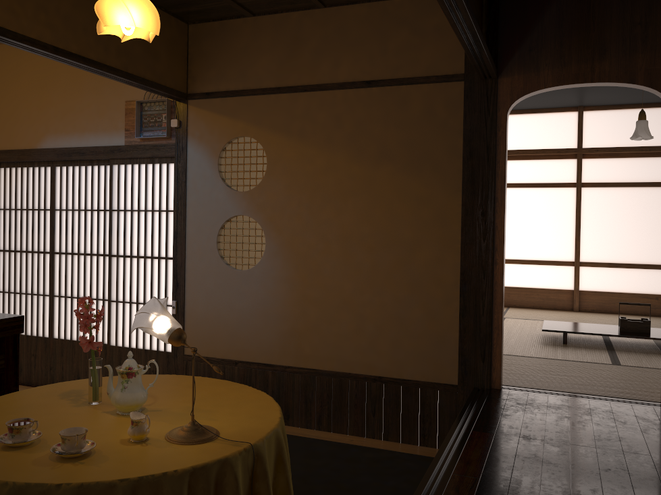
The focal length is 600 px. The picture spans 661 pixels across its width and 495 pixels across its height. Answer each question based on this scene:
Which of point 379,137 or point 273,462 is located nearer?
point 273,462

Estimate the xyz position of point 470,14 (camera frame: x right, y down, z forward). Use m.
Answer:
(0.63, -1.06, 2.69)

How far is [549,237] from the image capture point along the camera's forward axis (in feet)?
38.1

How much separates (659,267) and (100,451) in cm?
708

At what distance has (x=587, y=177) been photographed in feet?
37.5

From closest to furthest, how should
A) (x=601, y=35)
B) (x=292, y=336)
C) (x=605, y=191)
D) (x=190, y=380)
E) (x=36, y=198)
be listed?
(x=190, y=380), (x=601, y=35), (x=292, y=336), (x=36, y=198), (x=605, y=191)

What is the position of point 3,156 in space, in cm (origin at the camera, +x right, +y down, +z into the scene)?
(-295, -82, 538)

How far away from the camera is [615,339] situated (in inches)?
224

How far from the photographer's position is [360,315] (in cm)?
421

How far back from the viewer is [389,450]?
13.0ft

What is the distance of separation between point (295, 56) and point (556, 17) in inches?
70.2

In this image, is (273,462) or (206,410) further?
(206,410)

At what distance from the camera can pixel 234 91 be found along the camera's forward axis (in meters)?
4.51

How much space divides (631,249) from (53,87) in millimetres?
10140

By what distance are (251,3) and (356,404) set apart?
2.93 metres

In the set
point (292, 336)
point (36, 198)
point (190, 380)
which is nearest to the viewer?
point (190, 380)

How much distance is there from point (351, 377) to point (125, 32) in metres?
2.74

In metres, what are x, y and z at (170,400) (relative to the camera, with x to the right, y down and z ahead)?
(-0.71, 0.67, 2.66)

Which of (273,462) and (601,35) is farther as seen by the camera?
(601,35)

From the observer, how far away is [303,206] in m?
4.34

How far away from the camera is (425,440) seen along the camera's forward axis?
4.05m

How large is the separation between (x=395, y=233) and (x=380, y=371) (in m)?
0.96

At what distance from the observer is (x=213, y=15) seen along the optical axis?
4.48 meters
